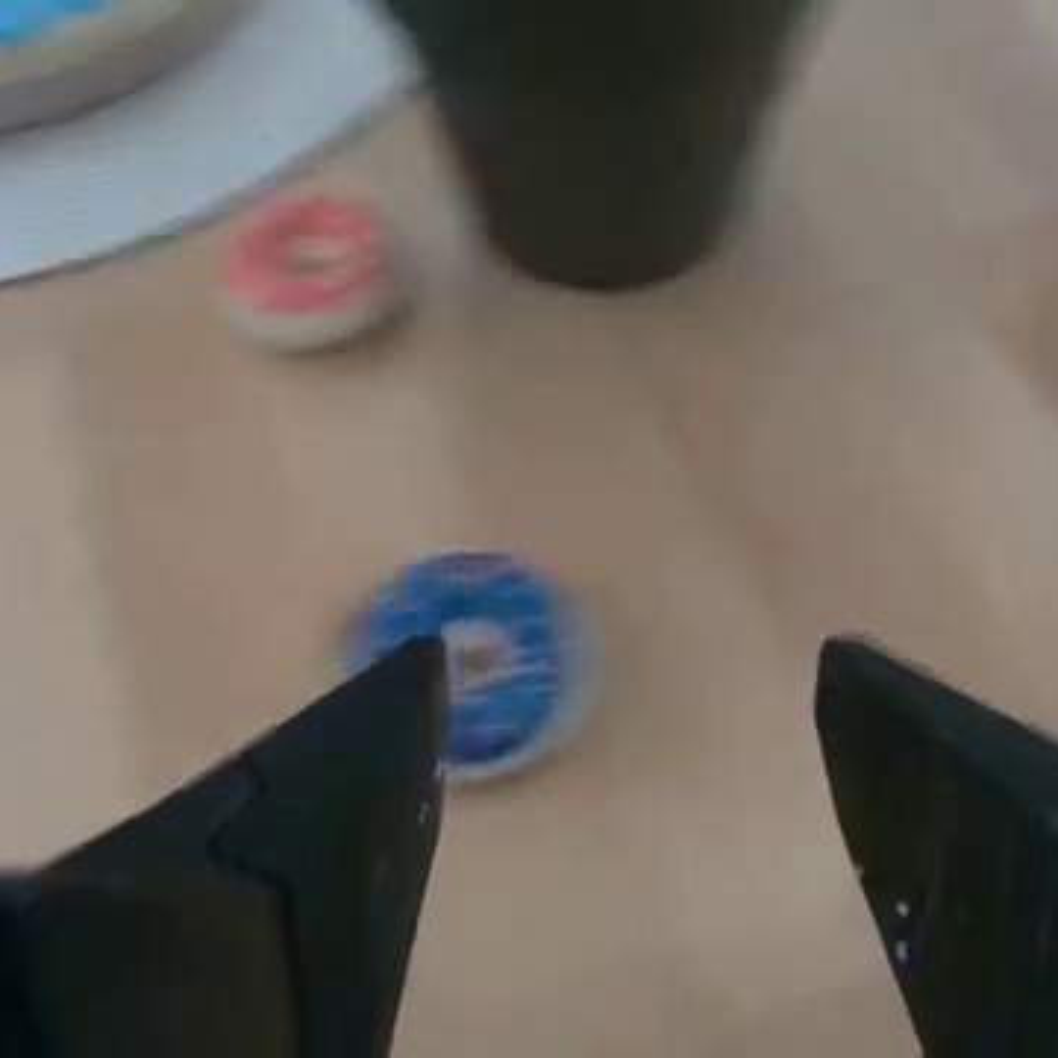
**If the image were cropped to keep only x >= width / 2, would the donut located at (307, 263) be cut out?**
Yes

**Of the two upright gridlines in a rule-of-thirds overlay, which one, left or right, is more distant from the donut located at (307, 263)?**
Right

